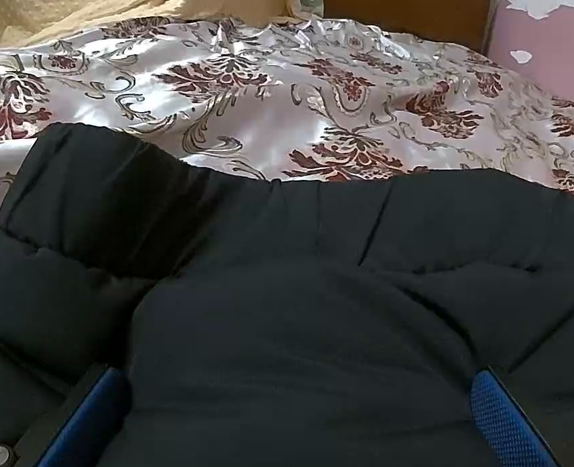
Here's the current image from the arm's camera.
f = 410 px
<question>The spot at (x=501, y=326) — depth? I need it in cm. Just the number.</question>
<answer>12.8</answer>
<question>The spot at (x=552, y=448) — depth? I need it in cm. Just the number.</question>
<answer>6.5</answer>
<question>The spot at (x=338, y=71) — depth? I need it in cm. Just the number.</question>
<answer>73.3</answer>
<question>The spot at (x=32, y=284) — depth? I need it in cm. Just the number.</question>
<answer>12.2</answer>
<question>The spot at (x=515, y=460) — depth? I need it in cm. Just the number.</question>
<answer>7.6</answer>
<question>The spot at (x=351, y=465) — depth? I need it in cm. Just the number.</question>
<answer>8.7</answer>
